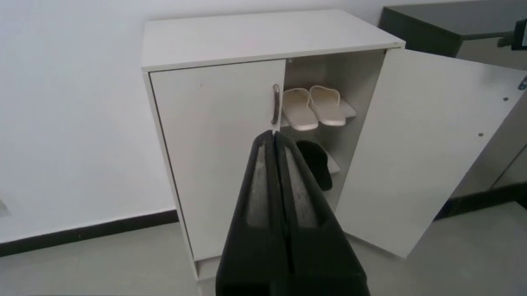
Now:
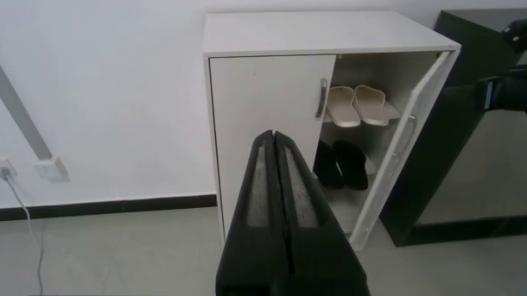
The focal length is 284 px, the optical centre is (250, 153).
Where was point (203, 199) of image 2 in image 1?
[165, 216]
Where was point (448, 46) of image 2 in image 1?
[394, 43]
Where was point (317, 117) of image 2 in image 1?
[273, 124]
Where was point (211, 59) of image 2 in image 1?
[151, 73]
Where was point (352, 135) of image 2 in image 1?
[311, 137]
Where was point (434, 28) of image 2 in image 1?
[378, 25]
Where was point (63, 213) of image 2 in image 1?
[8, 251]
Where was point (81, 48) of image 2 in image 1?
[4, 67]
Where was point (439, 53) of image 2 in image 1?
[385, 50]
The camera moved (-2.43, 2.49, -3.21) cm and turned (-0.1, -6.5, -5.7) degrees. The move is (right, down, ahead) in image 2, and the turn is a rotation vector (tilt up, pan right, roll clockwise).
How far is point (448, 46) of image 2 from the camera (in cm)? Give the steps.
In image 1: (394, 43)
Lens distortion: small
With the camera's turn undone = (394, 43) rotated by (0.1, 6.5, 5.7) degrees = (449, 52)
Disparity in y = 52 - 46 = 6 px, too small to triangulate
Estimated depth: about 54.8 cm
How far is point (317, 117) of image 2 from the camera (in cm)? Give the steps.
In image 1: (273, 124)
Lens distortion: small
With the camera's turn undone = (273, 124) rotated by (0.1, 6.5, 5.7) degrees = (309, 127)
Disparity in y = 127 - 117 = 10 px
Pixels from centre = 127 - 153 = -26 px
Depth = (focal length * move down - pixels from centre * move ahead) / disparity = (284 * 2.49 - (-26) * (-3.21)) / 10 = (707.16 - 83.46) / 10 = 623.7 / 10 = 62.4 cm
